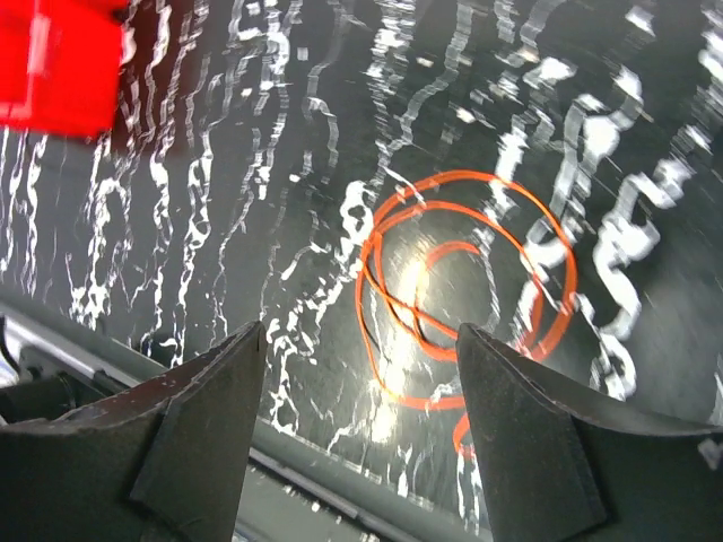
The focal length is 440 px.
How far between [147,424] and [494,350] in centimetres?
8.1

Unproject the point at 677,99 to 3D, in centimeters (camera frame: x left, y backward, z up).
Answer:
(-16.4, -23.1, 9.3)

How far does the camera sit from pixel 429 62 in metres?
0.293

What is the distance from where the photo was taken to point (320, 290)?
334 mm

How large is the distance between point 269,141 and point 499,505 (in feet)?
1.045

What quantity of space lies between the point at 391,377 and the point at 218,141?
0.810 ft

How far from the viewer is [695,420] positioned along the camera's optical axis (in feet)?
0.751

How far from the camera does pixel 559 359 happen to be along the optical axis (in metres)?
0.259

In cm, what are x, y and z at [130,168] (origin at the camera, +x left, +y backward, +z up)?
(23.3, -43.3, 10.6)

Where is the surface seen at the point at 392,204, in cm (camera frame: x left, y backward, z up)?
(-1.8, -30.6, 4.9)

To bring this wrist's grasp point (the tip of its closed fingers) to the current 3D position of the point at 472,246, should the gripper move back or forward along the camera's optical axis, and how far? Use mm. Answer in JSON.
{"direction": "forward", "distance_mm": 132}

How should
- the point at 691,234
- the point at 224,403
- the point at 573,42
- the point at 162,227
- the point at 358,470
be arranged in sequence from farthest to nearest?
the point at 162,227 > the point at 358,470 > the point at 573,42 > the point at 691,234 > the point at 224,403

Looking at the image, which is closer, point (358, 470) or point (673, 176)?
point (673, 176)

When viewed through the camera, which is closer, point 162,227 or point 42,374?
point 162,227

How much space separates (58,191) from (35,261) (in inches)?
3.63

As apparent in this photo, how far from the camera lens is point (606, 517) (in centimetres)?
6.2

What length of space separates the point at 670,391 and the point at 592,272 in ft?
0.242

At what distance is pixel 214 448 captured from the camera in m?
0.097

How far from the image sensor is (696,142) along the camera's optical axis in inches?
8.95

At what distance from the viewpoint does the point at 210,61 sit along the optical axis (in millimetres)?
383

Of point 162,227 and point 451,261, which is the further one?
point 162,227

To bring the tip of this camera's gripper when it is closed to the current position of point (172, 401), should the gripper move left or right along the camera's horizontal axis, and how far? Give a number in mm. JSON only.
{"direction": "left", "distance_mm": 35}

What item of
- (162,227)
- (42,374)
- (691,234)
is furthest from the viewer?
(42,374)

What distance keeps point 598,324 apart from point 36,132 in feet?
2.000

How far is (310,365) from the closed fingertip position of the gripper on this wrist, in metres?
0.200

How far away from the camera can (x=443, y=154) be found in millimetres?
289

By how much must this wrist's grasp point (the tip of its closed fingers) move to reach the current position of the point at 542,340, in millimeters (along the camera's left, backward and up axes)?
(-107, -114, -19)
